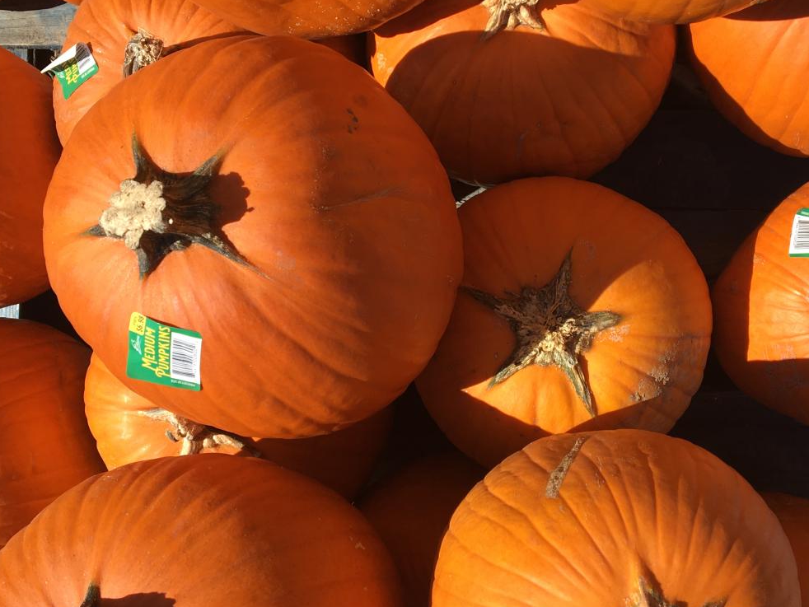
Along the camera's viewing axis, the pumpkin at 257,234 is 56.2 cm out.
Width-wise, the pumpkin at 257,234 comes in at 27.6 cm.
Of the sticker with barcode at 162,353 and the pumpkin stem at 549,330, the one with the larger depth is the pumpkin stem.
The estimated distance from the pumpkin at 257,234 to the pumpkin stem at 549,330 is 23.6 cm.
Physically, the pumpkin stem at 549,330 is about 13.2 cm in length.
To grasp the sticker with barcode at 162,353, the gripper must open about 5.4 cm.
